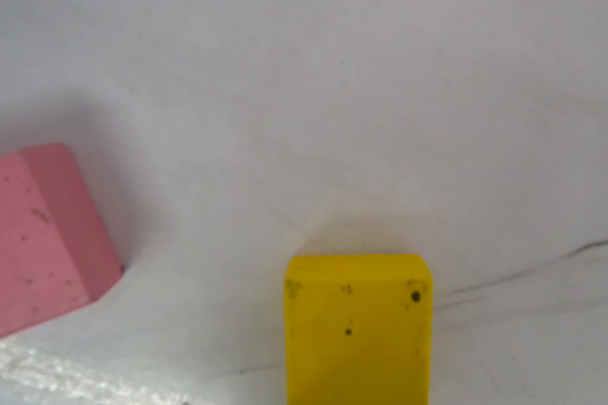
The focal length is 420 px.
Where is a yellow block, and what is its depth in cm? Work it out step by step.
Position in the image: (356, 301)
Edges: (288, 402), (427, 400)
Span in the image = sqrt((427 - 288)^2 + (402 - 400)^2) = 139 px
Real span ≈ 2.8 cm
Distance = focal length * real span / span in the image = 420 * 2.8 / 139 = 8.5 cm
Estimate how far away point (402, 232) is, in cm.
10.0
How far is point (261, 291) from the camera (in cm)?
9.8
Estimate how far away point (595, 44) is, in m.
0.10
